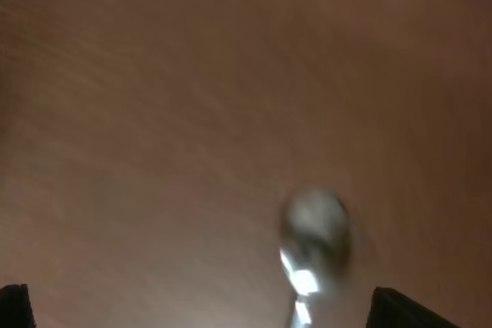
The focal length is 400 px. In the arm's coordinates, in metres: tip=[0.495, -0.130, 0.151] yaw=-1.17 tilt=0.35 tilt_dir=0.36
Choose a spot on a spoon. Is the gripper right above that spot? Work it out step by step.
Spoon: at (315, 240)
Going straight down, the gripper lands at: (194, 193)
Gap right in the picture ≈ 0.079 m
Gap up in the picture ≈ -0.030 m
Picture right, in the arm's axes = (cos(yaw), sin(yaw)) = (cos(-1.17), sin(-1.17)) = (0.390, -0.921)
Picture up, in the arm's axes = (-sin(yaw), cos(yaw)) = (0.921, 0.390)
Move = gap right · picture right + gap up · picture up = 0.079 · (0.390, -0.921) + (-0.030) · (0.921, 0.390) = (0.003, -0.084) m
Goal = tip + move = (0.495, -0.130) + (0.003, -0.084) = (0.498, -0.214) m
Distance to move = √(0.003² + (-0.084)²) = 0.084 m
Lined up (within 0.02 m)? 0.084 ≥ 0.02, so no
